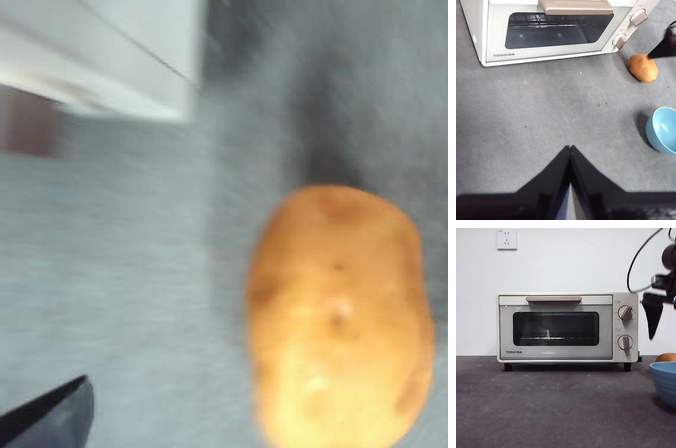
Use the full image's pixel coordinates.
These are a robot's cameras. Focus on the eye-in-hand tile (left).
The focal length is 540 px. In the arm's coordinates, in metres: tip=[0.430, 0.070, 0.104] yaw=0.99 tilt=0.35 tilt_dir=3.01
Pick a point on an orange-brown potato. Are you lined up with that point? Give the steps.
Orange-brown potato: pixel (339, 325)
Spot straight below the gripper: (296, 372)
Error right in the image ≈ 0.011 m
Error up in the image ≈ 0.014 m
Image right, in the arm's axes = (cos(yaw), sin(yaw)) = (cos(0.99), sin(0.99)) = (0.549, 0.836)
Image up, in the arm's axes = (-sin(yaw), cos(yaw)) = (-0.836, 0.549)
Move = error right × image right + error up × image up = 0.011 × (0.549, 0.836) + 0.014 × (-0.836, 0.549) = (-0.006, 0.017) m
Goal = tip + move = (0.430, 0.070) + (-0.006, 0.017) = (0.424, 0.087) m
Distance to move = √((-0.006)² + 0.017²) = 0.018 m
Lined up (within 0.02 m)? 0.018 < 0.02, so yes
